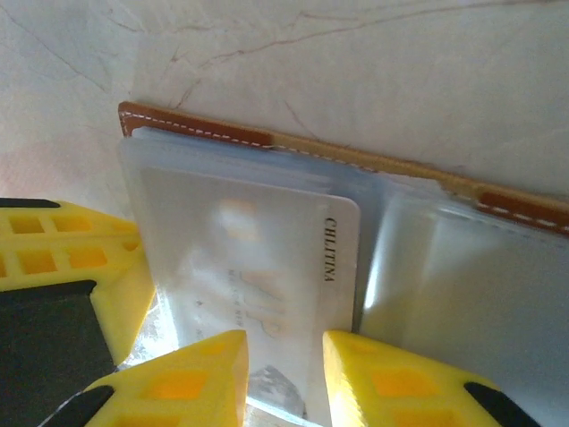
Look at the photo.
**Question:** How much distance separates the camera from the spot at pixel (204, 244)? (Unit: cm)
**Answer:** Maybe 9.8 cm.

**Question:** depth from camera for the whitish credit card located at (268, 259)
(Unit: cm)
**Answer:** Its depth is about 8.7 cm.

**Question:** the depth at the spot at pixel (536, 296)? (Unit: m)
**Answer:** Around 0.062 m.

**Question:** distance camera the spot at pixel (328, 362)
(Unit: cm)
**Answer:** It's about 8.6 cm away.

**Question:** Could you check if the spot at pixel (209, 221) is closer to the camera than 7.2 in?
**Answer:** yes

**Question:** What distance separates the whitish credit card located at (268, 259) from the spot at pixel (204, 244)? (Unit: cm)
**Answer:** Roughly 2.2 cm in a straight line.

